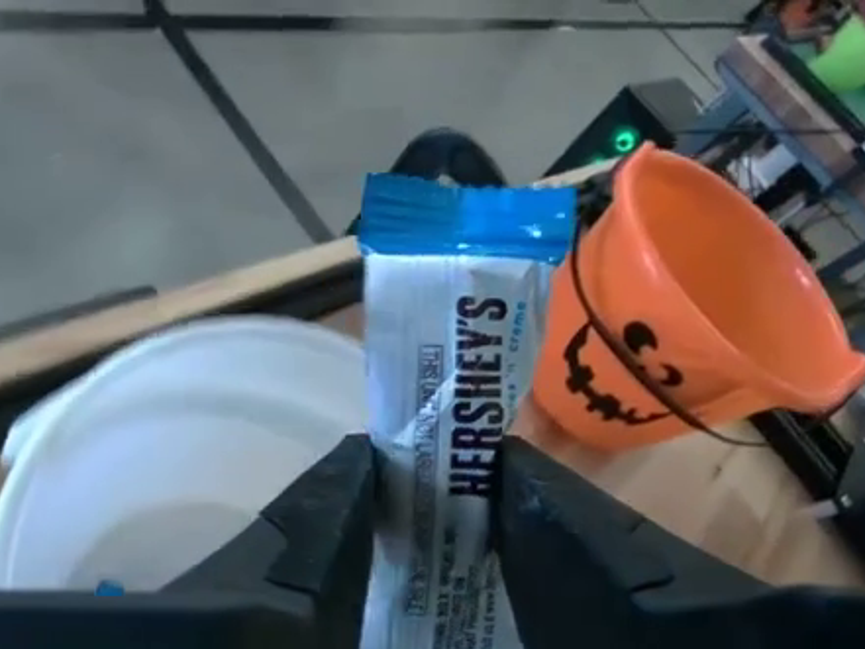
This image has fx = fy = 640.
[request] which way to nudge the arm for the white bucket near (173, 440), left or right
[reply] left
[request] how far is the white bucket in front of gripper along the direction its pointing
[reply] around 10.0 cm
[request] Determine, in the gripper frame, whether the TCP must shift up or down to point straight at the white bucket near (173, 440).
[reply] down
